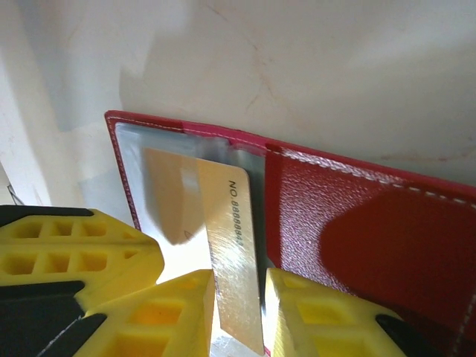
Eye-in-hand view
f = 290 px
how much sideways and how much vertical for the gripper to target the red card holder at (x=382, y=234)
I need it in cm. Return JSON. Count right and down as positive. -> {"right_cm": 3.5, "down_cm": -2.7}
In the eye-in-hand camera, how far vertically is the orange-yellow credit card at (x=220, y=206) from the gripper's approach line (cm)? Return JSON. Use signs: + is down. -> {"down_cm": -2.0}
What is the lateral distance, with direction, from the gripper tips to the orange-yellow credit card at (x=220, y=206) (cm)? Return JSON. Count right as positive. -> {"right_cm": -0.7}
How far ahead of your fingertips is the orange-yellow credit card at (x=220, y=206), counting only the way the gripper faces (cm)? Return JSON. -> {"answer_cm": 1.5}
